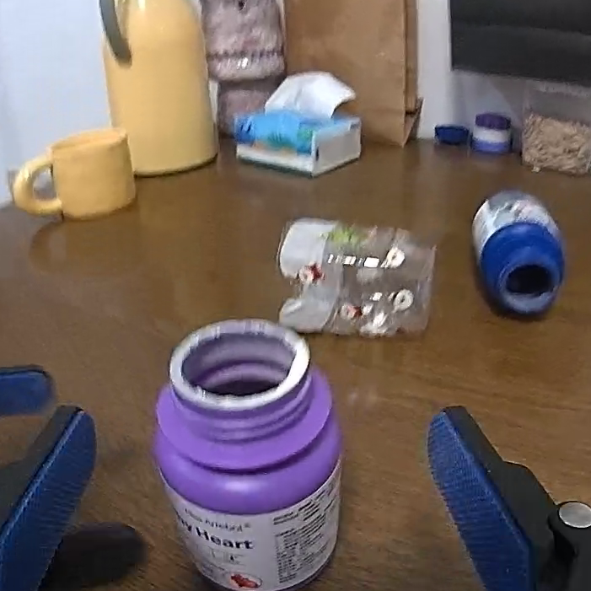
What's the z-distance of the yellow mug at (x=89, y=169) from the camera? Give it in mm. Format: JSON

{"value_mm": 519}

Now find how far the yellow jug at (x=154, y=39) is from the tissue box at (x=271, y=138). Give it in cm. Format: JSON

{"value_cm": 19.1}

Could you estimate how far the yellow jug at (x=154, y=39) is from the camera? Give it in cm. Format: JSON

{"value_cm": 57.6}

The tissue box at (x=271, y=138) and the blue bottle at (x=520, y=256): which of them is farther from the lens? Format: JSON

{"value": "tissue box"}

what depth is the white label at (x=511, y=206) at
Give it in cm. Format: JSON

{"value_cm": 33.6}

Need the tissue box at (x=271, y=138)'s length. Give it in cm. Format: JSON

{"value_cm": 16.1}

